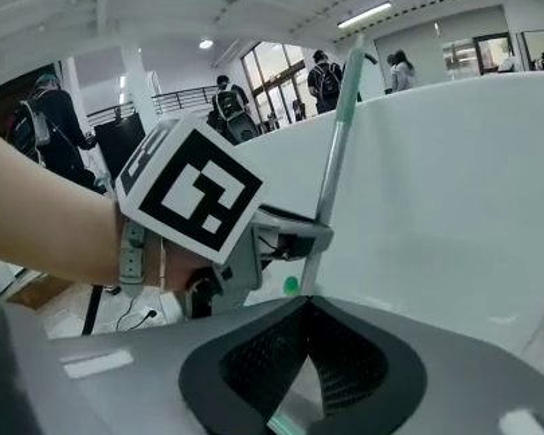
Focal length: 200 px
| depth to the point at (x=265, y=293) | 811mm |
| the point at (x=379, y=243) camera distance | 297mm |
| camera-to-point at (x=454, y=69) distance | 2712mm |
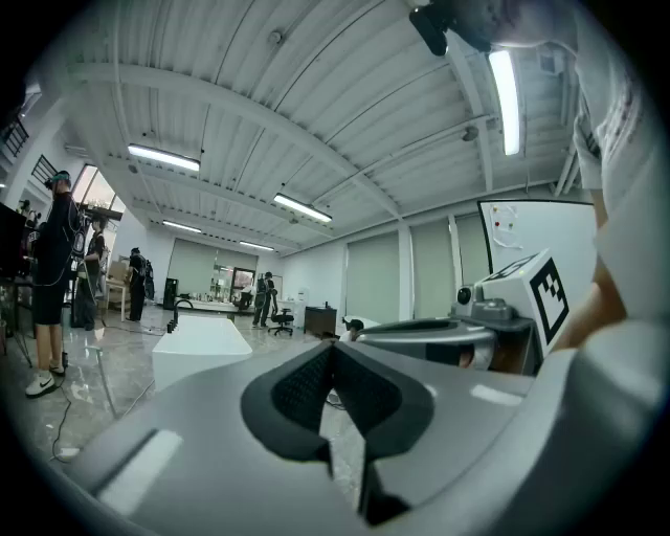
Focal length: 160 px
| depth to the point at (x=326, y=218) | 2855mm |
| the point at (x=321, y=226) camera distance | 3850mm |
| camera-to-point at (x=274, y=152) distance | 1750mm |
